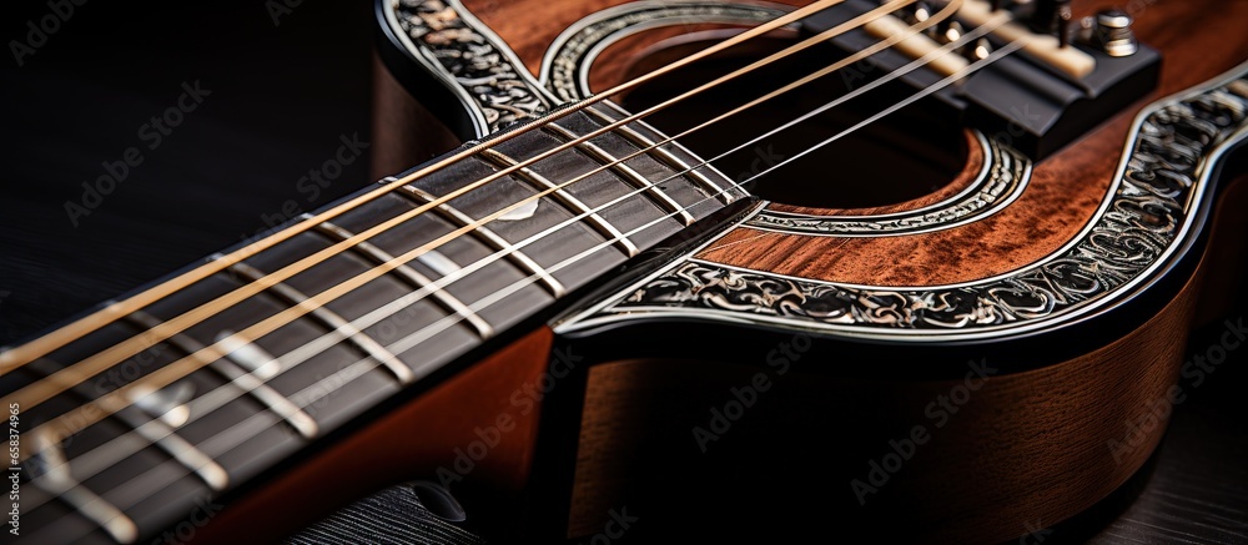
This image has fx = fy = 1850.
(1) I'd like the distance from the camera to the fret wire at 332,323. A rough figure will do. Answer in a sentence.
Solution: The camera is separated from the fret wire at 332,323 by 16 in.
